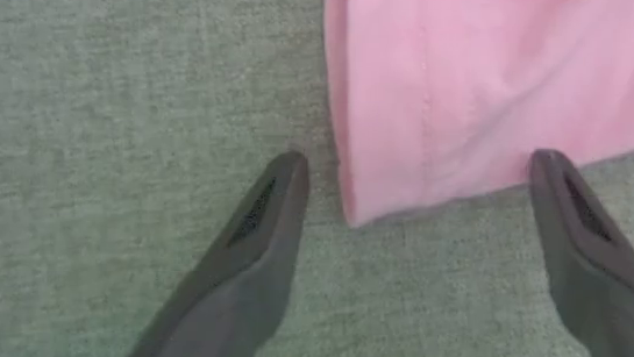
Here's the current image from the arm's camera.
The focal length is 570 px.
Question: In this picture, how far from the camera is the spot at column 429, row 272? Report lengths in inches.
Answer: 4.5

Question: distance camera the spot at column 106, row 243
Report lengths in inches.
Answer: 4.2

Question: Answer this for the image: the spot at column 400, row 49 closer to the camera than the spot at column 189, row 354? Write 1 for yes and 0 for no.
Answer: 0

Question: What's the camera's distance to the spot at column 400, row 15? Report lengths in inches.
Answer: 4.3

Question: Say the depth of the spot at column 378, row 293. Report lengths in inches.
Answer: 4.5

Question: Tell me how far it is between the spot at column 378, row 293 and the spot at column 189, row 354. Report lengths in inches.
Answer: 1.9

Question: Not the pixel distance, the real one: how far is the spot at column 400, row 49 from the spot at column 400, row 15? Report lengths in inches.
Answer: 0.3

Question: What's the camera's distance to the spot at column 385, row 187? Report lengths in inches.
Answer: 4.3

